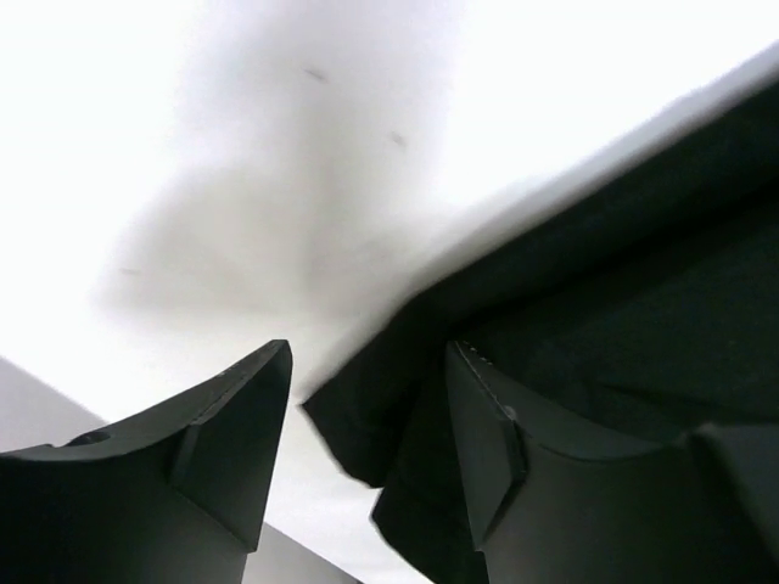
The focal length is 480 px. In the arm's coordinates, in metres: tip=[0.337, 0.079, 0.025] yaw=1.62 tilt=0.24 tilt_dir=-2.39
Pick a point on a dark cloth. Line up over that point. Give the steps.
Dark cloth: pixel (631, 310)
Where the gripper would land: (373, 317)
Gap right in the image ≈ 0.076 m
Gap up in the image ≈ 0.019 m
Image right, in the arm's axes = (cos(yaw), sin(yaw)) = (cos(1.62), sin(1.62)) = (-0.049, 0.999)
Image up, in the arm's axes = (-sin(yaw), cos(yaw)) = (-0.999, -0.049)
Move = gap right × image right + gap up × image up = 0.076 × (-0.049, 0.999) + 0.019 × (-0.999, -0.049) = (-0.023, 0.075) m
New position = tip + move = (0.337, 0.079) + (-0.023, 0.075) = (0.314, 0.154) m
Length of the move = √((-0.023)² + 0.075²) = 0.078 m
Lined up before the move (within 0.02 m)? 0.078 ≥ 0.02, so no
